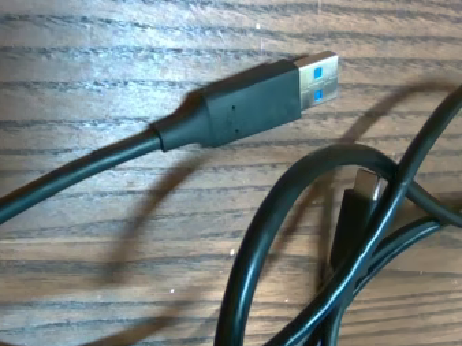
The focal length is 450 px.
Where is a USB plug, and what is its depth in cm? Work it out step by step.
Pixel: (253, 101)
Edges: (239, 73), (259, 132)
Span in the image = sqrt((259 - 239)**2 + (132 - 73)**2) = 62 px
Physical span ~ 1.4 cm
Distance = focal length * physical span / span in the image = 450 * 1.4 / 62 = 10.2 cm
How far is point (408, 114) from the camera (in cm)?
14.0
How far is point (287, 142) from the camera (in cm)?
12.3
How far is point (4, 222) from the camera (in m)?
0.095
